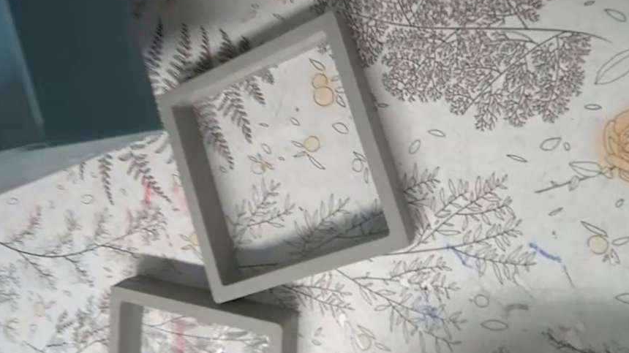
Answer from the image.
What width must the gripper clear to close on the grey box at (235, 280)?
Close to 11.1 centimeters.
